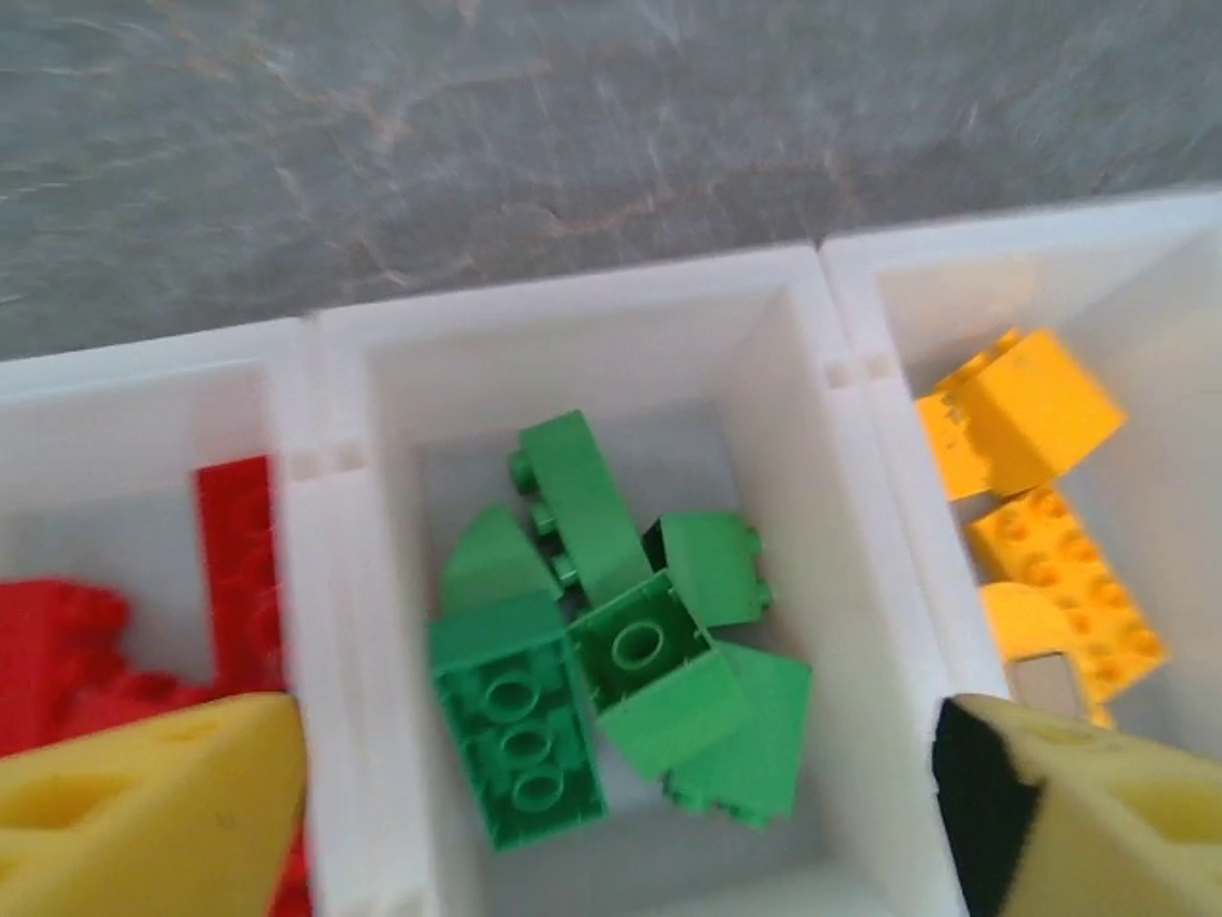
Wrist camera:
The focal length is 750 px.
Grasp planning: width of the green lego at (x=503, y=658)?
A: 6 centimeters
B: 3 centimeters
B
